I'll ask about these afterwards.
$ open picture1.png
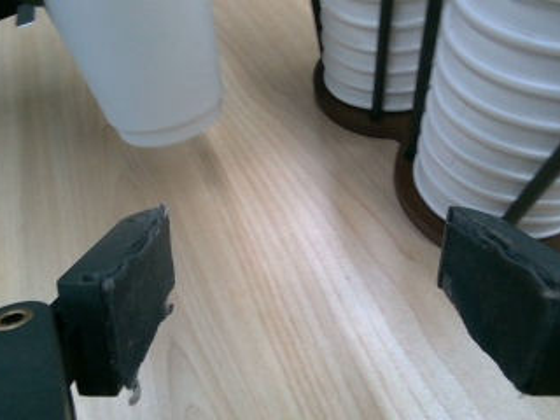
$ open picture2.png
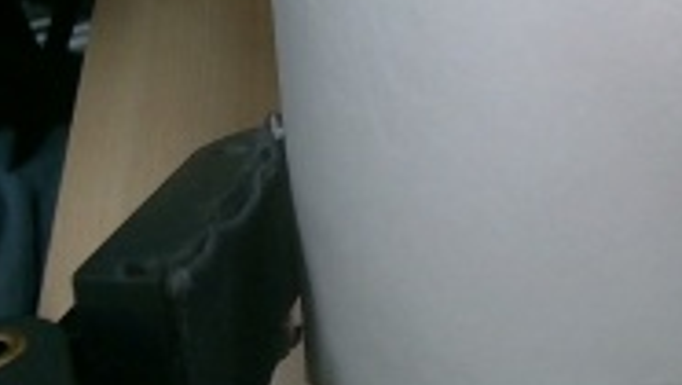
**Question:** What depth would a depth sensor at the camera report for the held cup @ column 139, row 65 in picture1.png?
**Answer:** 16.3 centimeters.

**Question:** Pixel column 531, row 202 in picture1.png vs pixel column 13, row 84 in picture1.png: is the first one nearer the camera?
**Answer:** Yes.

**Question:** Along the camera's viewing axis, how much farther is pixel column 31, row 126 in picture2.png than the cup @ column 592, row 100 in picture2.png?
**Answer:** 28.6 centimeters.

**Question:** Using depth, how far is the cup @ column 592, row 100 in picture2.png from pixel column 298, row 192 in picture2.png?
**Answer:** 3.2 centimeters.

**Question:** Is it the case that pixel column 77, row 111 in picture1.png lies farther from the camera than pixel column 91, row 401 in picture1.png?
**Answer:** Yes.

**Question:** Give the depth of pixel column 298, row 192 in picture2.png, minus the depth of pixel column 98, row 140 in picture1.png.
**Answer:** -20.1 centimeters.

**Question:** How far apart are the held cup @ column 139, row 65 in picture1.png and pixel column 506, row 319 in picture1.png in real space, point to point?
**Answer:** 16.1 centimeters.

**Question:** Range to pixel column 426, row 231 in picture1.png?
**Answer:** 19.7 centimeters.

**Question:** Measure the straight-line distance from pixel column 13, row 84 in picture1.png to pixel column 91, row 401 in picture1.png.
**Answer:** 30.8 centimeters.

